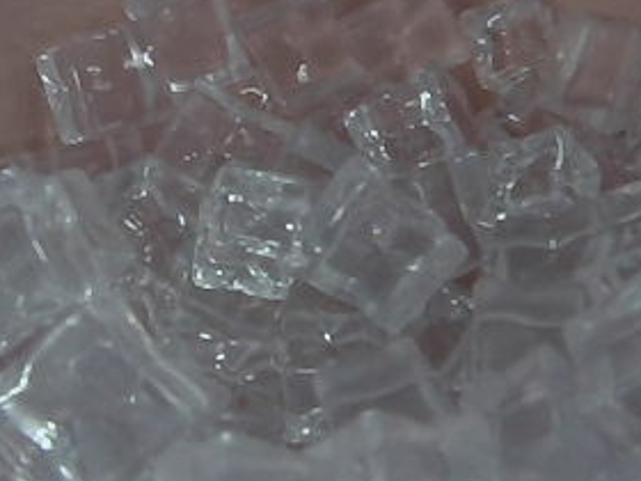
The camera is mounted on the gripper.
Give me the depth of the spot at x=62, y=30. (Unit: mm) 230 millimetres
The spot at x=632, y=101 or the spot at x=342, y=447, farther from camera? The spot at x=632, y=101
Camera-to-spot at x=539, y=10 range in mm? 226 millimetres
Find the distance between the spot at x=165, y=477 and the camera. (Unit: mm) 164 millimetres
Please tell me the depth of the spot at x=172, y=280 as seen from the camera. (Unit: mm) 202 millimetres
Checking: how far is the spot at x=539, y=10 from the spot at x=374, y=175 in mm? 54 millimetres
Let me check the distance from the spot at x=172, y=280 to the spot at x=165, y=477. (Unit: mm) 48 millimetres
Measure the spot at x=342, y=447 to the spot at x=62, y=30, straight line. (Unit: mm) 115 millimetres
